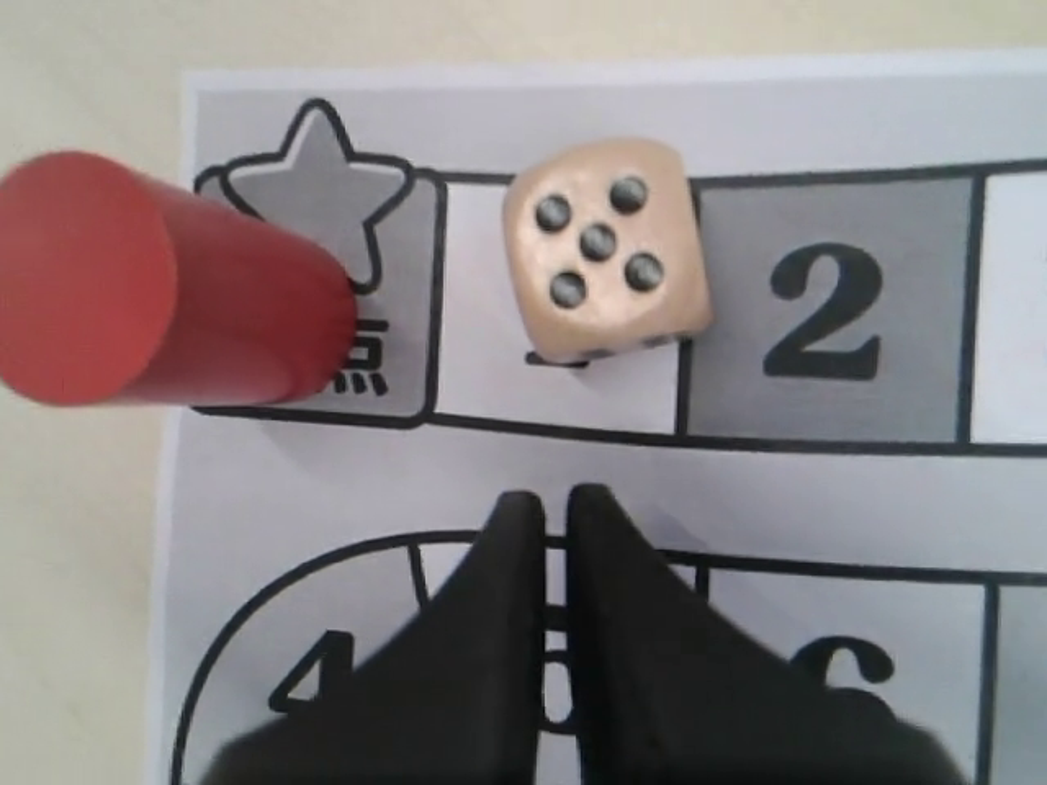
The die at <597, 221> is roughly 2.9 centimetres across.
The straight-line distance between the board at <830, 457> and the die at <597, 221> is 6.0 centimetres.
